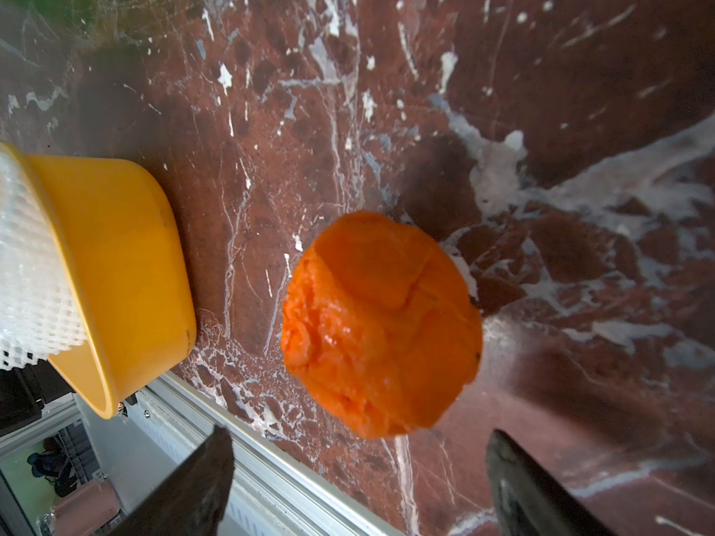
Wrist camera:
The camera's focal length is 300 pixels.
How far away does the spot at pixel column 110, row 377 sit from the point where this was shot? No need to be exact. 17 centimeters.
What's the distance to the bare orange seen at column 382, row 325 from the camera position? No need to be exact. 7 centimeters.
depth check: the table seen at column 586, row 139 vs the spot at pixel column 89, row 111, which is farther The spot at pixel column 89, row 111.
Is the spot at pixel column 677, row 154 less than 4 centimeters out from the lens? No.
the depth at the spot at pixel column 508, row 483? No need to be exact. 8 centimeters.
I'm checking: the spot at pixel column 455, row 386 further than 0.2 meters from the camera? No.
